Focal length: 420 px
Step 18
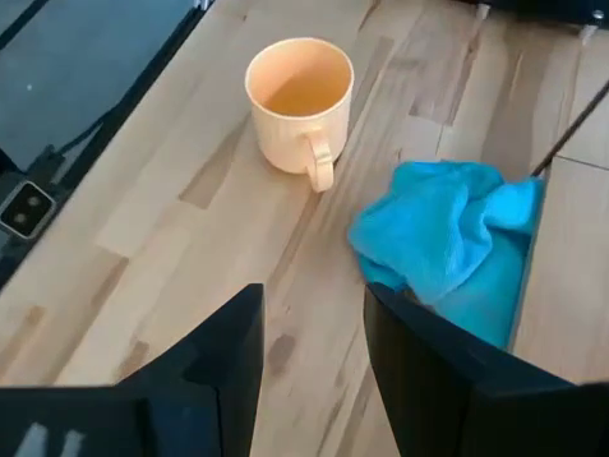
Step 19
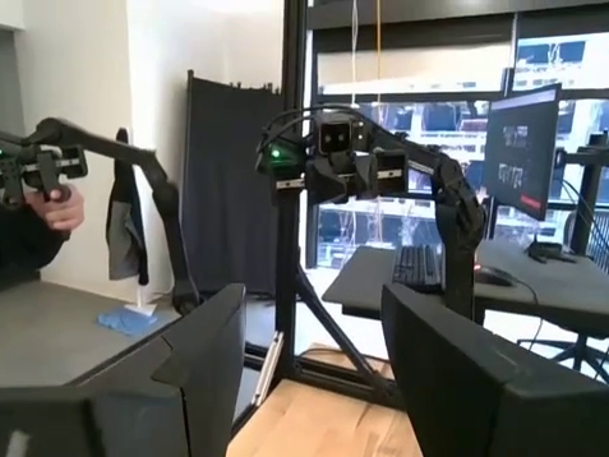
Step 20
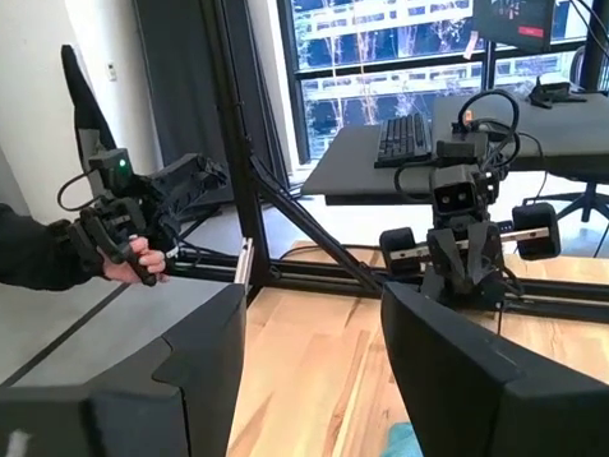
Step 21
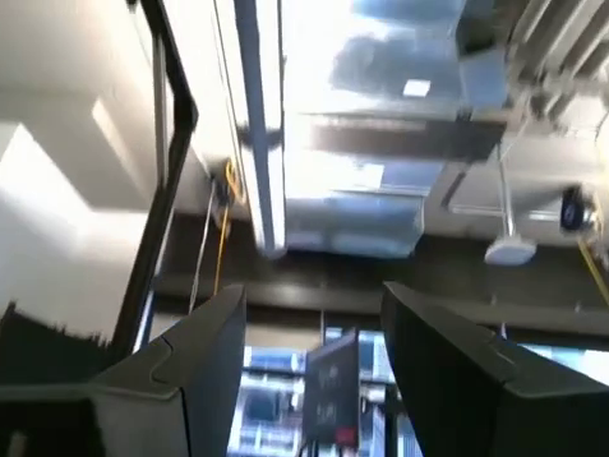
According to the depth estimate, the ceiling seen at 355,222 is 339.0 centimeters from the camera.
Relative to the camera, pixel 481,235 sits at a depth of 398.6 centimeters.
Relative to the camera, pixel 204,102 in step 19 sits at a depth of 341.7 centimeters.
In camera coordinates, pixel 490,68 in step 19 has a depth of 347.9 centimeters.
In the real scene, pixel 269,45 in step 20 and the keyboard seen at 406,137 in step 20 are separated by 252.0 centimeters, point to point.
